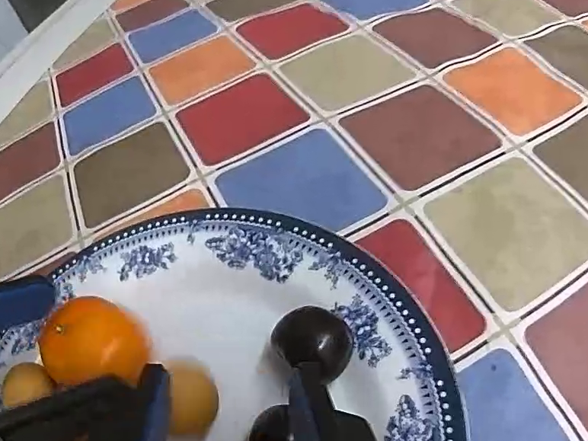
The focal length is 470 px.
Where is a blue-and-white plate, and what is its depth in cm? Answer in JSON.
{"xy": [212, 278], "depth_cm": 20.8}
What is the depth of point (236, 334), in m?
0.19
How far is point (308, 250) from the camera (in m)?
0.20
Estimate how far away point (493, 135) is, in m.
0.22
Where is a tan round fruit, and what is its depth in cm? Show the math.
Pixel: (194, 394)
Edge pixels: (189, 359), (196, 435)
Apparent span = sqrt((196 - 189)^2 + (435 - 359)^2) = 76 px
Physical span: about 2.9 cm
Distance from the camera = focal length * physical span / apparent span = 470 * 2.9 / 76 = 17.9 cm
